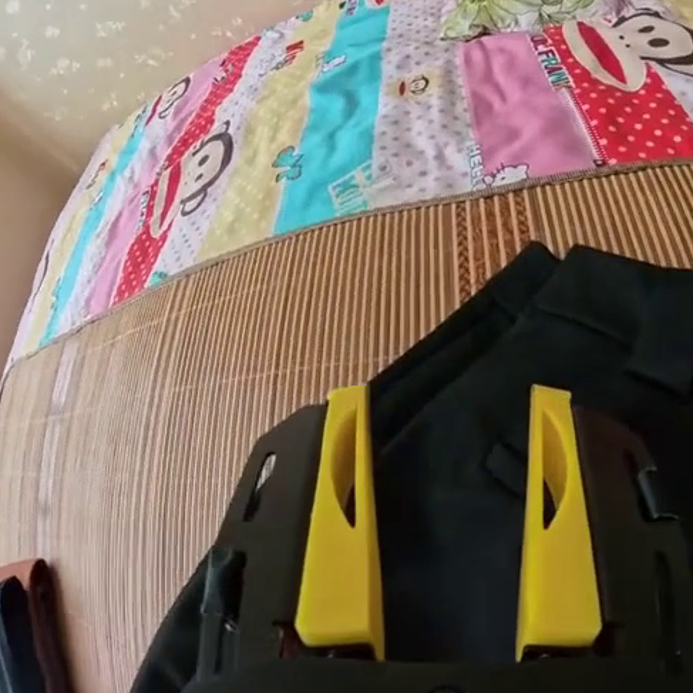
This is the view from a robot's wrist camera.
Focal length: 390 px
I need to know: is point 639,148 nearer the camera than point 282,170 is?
yes
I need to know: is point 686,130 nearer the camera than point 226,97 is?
yes
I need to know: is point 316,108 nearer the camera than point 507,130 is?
no
